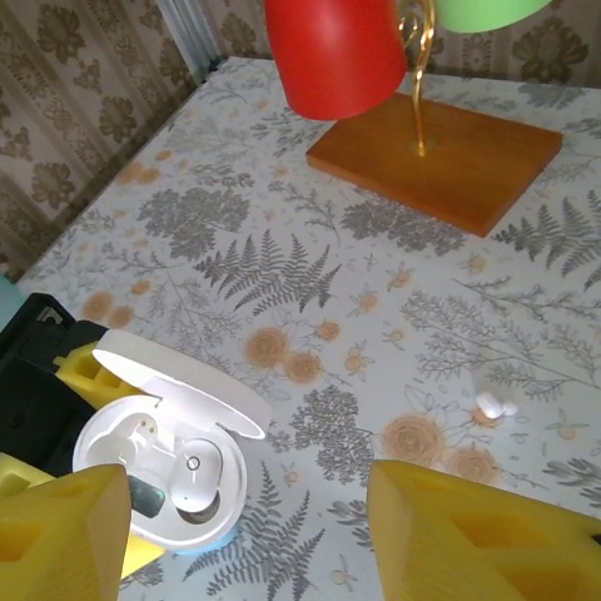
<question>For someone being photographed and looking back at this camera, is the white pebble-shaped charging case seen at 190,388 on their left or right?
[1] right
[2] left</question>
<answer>[1] right</answer>
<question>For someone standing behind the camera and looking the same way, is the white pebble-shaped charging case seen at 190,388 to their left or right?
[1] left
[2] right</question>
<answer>[1] left</answer>
